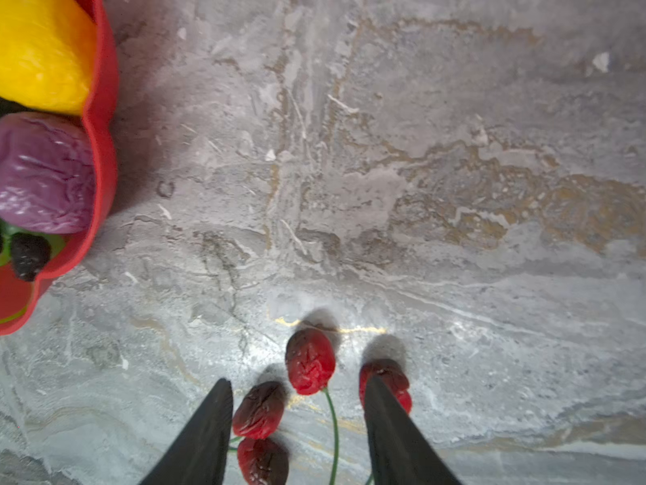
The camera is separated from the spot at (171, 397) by 186 mm.
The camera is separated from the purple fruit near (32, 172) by 112 mm.
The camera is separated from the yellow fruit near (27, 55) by 103 mm.
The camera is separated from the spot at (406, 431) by 71 mm.
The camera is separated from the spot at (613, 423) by 133 mm.
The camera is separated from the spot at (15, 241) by 136 mm.
